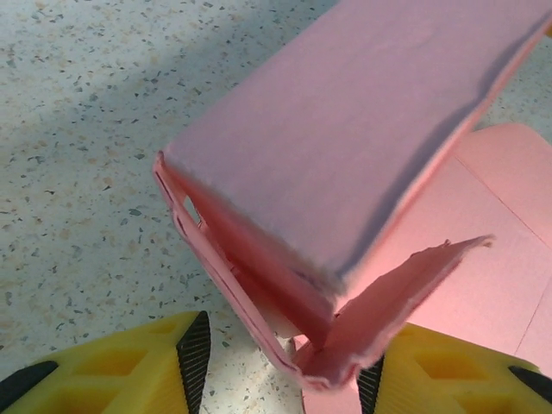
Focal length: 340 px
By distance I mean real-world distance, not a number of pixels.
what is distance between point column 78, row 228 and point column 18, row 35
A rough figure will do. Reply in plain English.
I get 9 cm.
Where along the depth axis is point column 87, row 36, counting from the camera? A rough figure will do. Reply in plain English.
Around 16 cm.
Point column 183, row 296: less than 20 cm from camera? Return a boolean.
True
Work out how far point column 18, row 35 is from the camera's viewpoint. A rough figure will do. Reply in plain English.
The camera is 15 cm from point column 18, row 35.
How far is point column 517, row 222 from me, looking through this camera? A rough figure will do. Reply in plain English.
It's 21 cm away.
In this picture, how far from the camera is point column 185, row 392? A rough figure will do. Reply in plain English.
The depth is 7 cm.
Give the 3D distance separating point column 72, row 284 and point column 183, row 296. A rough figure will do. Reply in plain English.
About 4 cm.
